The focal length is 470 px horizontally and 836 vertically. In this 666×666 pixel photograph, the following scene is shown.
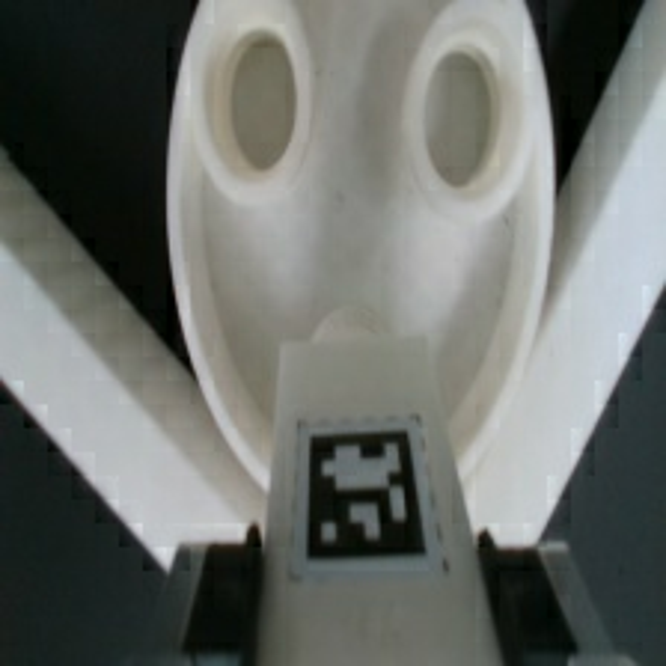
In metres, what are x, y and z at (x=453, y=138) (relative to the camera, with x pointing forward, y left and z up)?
(0.142, -0.035, 0.032)

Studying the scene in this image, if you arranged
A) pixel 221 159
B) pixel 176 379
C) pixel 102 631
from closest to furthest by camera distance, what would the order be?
pixel 221 159 → pixel 176 379 → pixel 102 631

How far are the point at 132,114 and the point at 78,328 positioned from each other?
4.5 centimetres

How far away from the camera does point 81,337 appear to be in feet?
0.436

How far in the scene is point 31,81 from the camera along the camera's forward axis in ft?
0.509

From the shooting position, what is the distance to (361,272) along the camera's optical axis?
0.147 metres

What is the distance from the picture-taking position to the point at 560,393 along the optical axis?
0.128m

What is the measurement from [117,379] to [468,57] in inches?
4.50

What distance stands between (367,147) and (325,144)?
1.3cm

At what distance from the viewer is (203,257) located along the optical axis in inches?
5.53

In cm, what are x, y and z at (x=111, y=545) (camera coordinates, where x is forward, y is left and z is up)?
(17.3, 8.3, -4.5)

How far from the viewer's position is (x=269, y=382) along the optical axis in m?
0.149

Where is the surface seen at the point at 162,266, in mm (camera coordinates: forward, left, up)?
(160, 60, 12)

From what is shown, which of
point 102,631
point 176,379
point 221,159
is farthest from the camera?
point 102,631

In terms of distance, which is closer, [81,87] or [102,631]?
[81,87]

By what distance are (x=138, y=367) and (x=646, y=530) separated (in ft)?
0.559

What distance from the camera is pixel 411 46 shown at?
0.450 feet

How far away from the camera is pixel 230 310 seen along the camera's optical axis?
14.6 cm

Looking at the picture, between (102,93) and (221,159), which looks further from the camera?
(102,93)

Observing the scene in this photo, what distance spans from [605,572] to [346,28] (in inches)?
5.31

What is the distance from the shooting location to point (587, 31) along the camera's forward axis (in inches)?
5.63

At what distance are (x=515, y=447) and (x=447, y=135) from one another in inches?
2.16
